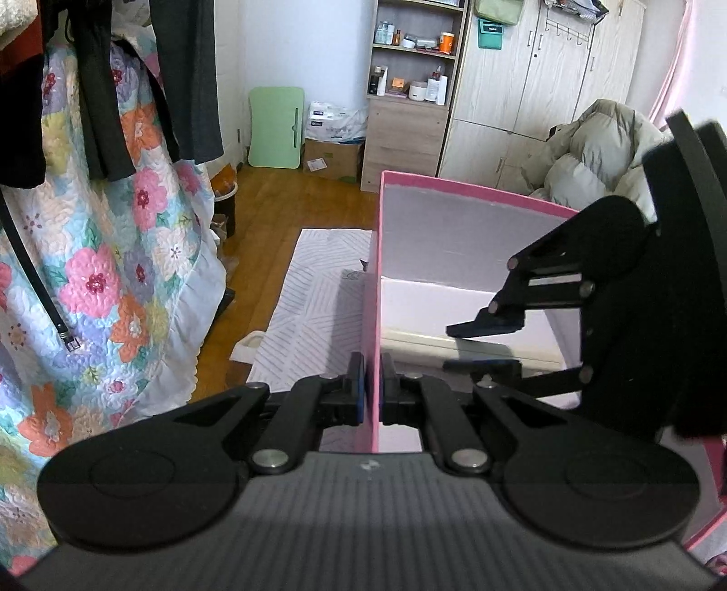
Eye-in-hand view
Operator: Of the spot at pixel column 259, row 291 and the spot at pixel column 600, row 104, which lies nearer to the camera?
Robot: The spot at pixel column 600, row 104
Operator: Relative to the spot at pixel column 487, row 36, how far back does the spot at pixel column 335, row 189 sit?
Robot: 0.70 meters
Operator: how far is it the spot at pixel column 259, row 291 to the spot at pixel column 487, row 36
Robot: 1.73 meters
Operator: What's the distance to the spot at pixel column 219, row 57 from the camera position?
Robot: 1.51 meters
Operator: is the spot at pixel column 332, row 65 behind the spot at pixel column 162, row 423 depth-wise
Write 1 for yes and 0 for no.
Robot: 1
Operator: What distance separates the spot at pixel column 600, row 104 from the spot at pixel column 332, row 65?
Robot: 1.62 meters
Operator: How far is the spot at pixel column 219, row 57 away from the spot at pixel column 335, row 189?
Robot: 1.12 meters
